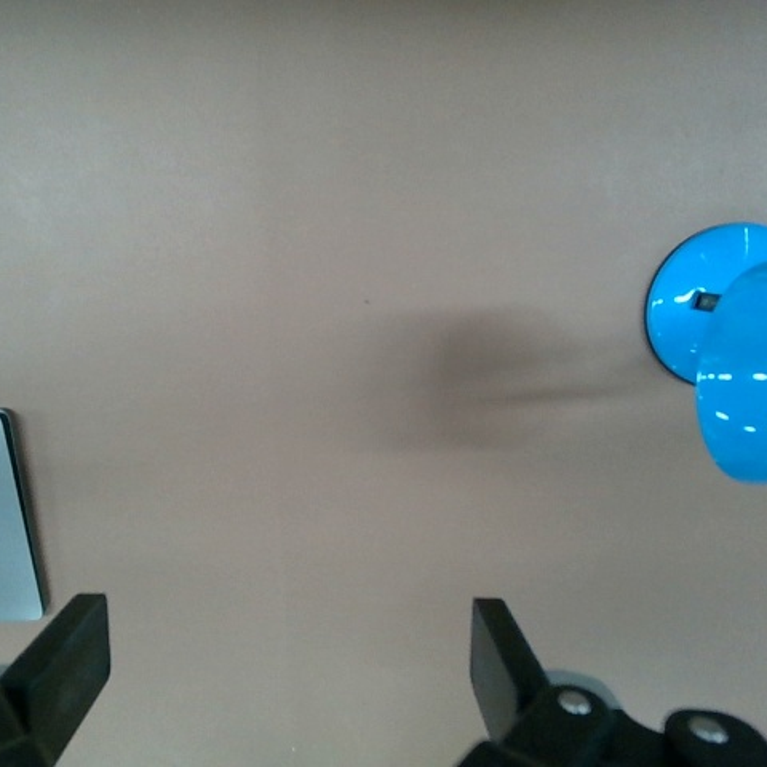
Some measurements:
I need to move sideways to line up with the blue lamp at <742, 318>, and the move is 216 millimeters to the right.
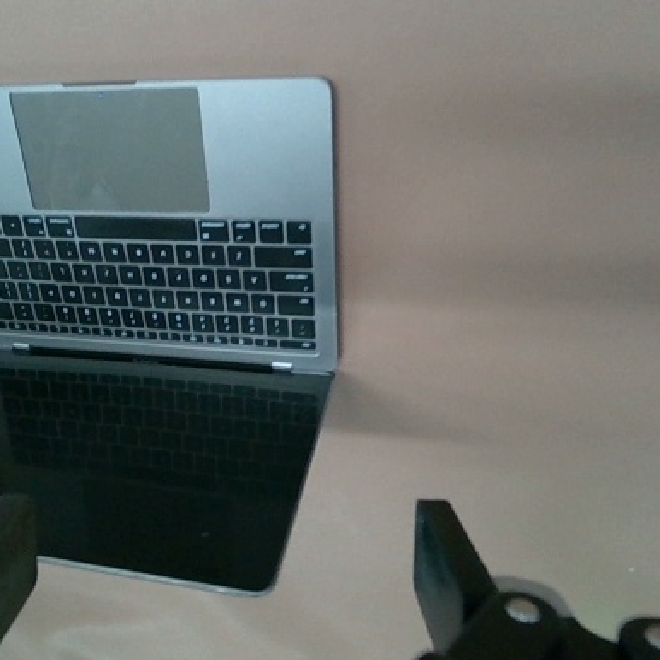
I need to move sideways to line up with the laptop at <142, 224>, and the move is 79 millimeters to the left.
